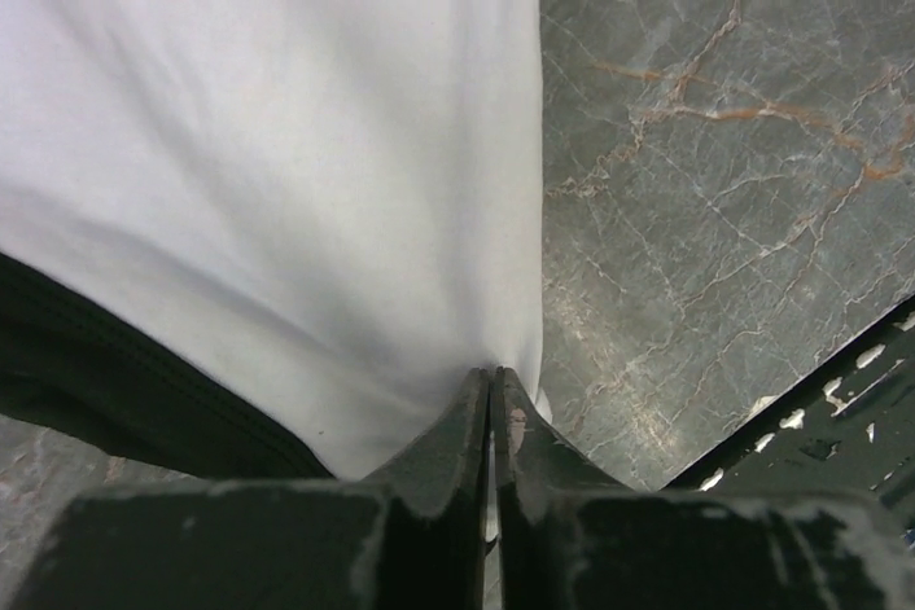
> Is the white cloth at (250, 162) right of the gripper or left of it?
Left!
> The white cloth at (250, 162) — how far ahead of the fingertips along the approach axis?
3.9 centimeters from the fingertips.
